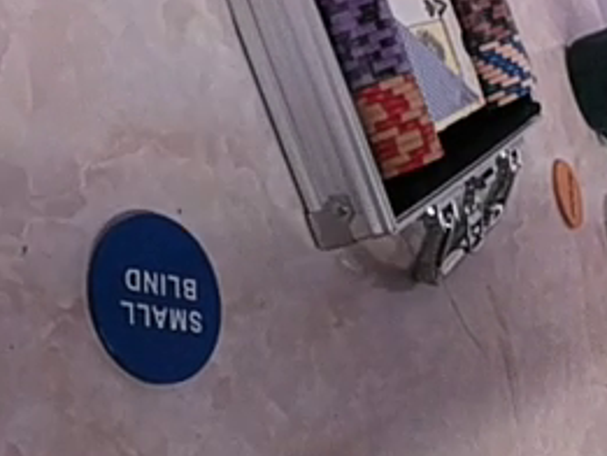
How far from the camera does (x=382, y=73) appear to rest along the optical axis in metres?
0.288

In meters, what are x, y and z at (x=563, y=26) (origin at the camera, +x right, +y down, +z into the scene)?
(0.223, -0.170, 0.664)

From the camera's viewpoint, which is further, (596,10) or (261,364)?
(596,10)

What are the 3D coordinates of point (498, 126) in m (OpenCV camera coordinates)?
(0.096, -0.049, 0.394)

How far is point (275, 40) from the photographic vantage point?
0.286 meters

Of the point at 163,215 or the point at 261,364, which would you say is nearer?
the point at 163,215

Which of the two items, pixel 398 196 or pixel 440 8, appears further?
pixel 440 8

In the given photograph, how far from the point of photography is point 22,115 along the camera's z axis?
208 mm

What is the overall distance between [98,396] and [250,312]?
6.9 centimetres

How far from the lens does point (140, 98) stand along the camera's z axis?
0.806ft

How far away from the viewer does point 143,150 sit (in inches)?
9.51

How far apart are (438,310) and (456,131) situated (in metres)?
0.081

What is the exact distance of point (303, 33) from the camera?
0.910 ft

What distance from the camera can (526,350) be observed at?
1.443 ft

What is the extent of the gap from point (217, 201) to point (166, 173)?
0.023 metres

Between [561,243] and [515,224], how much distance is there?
77 mm

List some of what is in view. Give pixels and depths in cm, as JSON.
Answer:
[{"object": "small orange disc", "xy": [568, 191], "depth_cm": 55.5}, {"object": "round button", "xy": [154, 296], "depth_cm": 22.9}]

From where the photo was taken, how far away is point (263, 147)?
29.0cm
